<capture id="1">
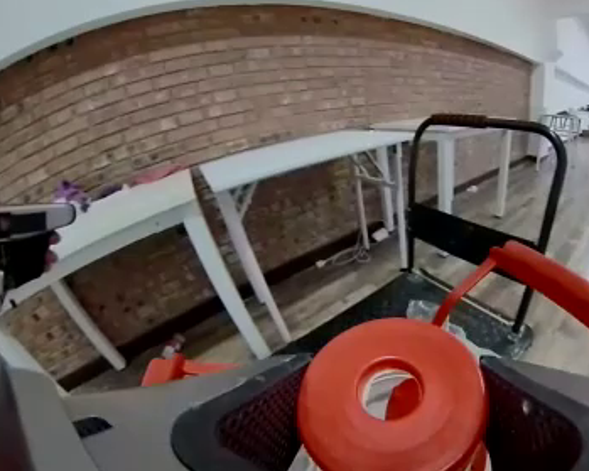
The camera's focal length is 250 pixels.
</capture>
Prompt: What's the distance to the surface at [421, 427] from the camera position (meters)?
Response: 0.05 m

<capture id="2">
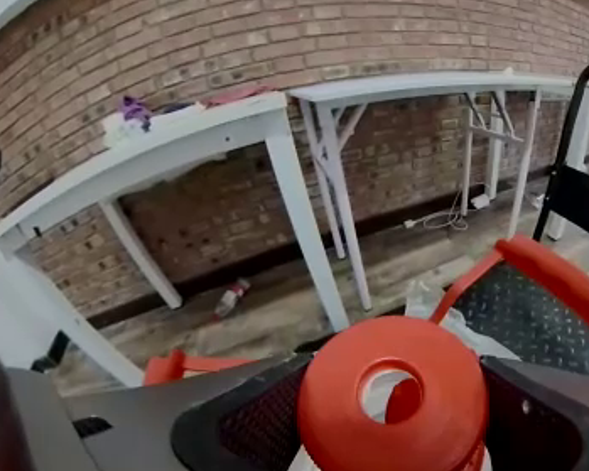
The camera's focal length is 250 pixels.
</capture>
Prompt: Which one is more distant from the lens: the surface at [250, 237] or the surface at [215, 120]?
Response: the surface at [250, 237]

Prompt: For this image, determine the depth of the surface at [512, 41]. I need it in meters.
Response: 0.78 m

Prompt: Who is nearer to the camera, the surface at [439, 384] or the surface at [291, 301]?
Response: the surface at [439, 384]

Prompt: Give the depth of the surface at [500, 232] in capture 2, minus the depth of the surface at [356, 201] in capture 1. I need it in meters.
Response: -0.50 m

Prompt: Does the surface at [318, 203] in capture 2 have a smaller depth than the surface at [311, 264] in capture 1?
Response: yes

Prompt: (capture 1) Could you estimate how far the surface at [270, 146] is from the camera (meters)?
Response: 1.28 m

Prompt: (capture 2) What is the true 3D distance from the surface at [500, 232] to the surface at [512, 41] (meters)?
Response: 1.05 m

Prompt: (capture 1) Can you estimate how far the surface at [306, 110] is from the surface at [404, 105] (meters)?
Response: 0.73 m

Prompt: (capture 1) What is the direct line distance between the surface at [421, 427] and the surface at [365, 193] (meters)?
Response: 1.64 m

